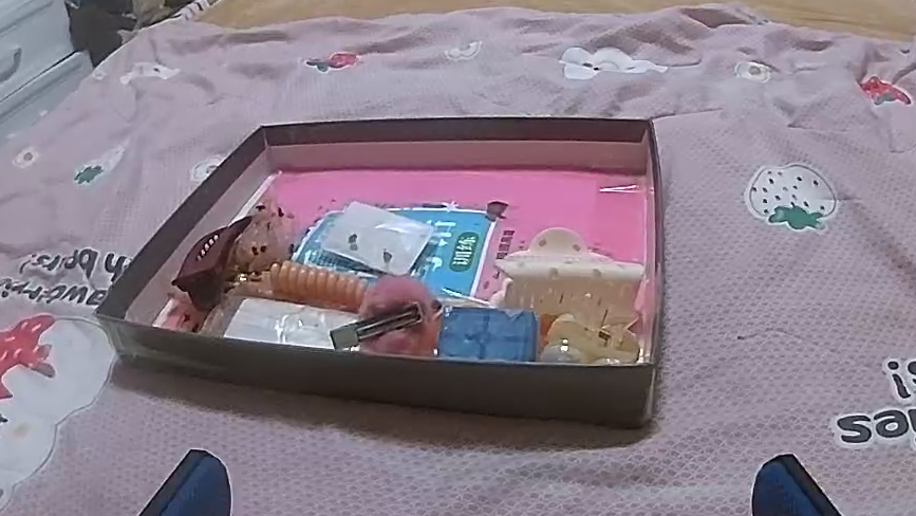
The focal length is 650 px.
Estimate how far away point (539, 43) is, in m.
0.628
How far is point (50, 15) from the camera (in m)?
1.314
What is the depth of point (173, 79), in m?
0.684
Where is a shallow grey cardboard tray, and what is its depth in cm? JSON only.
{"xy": [611, 395], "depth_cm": 27.1}
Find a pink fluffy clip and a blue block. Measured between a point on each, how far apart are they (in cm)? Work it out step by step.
Pink fluffy clip: pixel (388, 295), depth ≈ 30.2 cm
Blue block: pixel (475, 333), depth ≈ 28.3 cm
Offset across the image ≈ 4.5 cm
Depth offset = 30.2 - 28.3 = 1.9 cm
Straight-line distance = √(offset across the image² + depth offset²) = √(4.5² + 1.9²) = 4.9 cm
